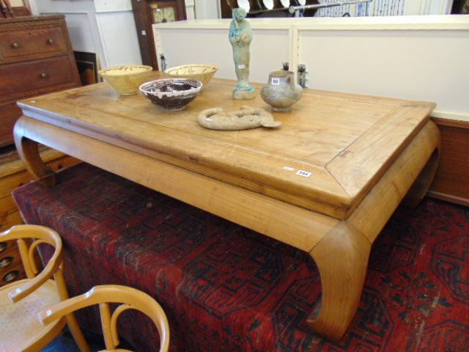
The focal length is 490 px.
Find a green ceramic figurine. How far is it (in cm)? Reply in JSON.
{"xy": [241, 53], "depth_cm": 206.3}
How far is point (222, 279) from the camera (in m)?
1.755
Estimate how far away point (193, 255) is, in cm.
187.1
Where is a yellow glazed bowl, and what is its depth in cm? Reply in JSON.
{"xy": [126, 77], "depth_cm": 220.9}
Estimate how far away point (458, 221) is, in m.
1.959
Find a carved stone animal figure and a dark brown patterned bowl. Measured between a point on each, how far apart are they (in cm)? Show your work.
Carved stone animal figure: at (236, 119), depth ≈ 178.6 cm
Dark brown patterned bowl: at (171, 92), depth ≈ 191.5 cm
Difference across the image ≈ 27.7 cm
Depth difference = 191.5 - 178.6 = 12.9 cm
Distance = √(difference across the image² + depth difference²) = √(27.7² + 12.9²) = 30.6 cm
